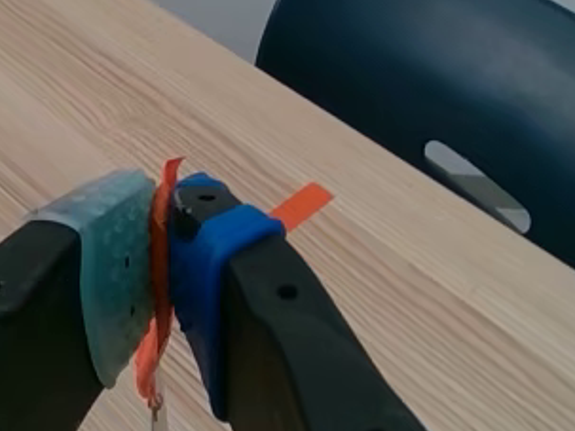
Q1. Am I right that the spot at pixel <69, 107> is closer to the camera than the tag at <160, 278>, or not?
A1. No

Q2. How far is the spot at pixel <408, 333> from where the picture was taken, in mm? Reply in plain English.
A2. The camera's distance to the spot at pixel <408, 333> comes out to 427 mm.

Q3. From this vantage point, how far off is the spot at pixel <241, 188>, in mm? Reply in plain English.
A3. The distance between the lens and the spot at pixel <241, 188> is 486 mm.

Q4. Work out how far the spot at pixel <74, 291> is from the camera's viewpoint. (in mm) Reply in plain English.
A4. In camera coordinates, the spot at pixel <74, 291> has a depth of 98 mm.

Q5. What's the 3D distance the spot at pixel <399, 357> to the tag at <160, 278>, in mm? Reply in plain English.
A5. Between the spot at pixel <399, 357> and the tag at <160, 278>, the distance is 313 mm.

Q6. Quick one: the spot at pixel <262, 0> nearer the lens than the spot at pixel <399, 357>?
A6. No

